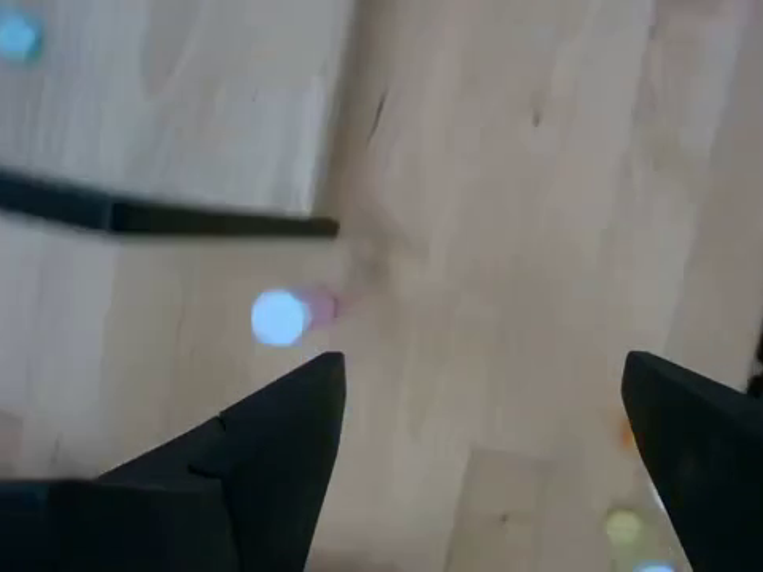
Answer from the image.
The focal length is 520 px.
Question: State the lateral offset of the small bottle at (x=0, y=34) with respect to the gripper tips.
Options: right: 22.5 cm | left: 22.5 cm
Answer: left: 22.5 cm

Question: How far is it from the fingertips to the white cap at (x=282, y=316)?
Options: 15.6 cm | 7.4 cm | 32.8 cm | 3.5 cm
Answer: 15.6 cm

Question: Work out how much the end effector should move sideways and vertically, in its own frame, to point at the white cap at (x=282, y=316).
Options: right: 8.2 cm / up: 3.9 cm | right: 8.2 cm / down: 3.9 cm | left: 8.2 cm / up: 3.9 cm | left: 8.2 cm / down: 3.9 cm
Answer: left: 8.2 cm / down: 3.9 cm

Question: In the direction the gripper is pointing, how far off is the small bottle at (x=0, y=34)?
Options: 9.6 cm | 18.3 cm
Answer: 18.3 cm

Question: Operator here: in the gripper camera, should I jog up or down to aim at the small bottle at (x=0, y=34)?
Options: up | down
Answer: up

